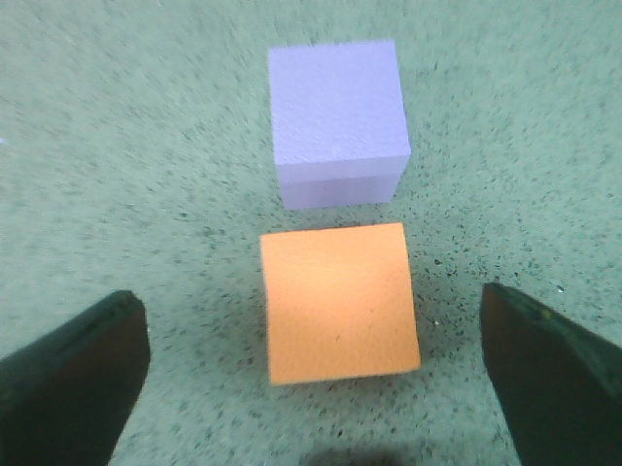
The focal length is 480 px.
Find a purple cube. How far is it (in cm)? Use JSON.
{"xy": [340, 131], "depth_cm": 21.3}
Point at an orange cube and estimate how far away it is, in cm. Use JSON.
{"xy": [337, 282], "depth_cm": 18.9}
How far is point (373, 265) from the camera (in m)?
0.191
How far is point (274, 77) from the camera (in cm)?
22.2
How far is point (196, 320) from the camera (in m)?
0.244
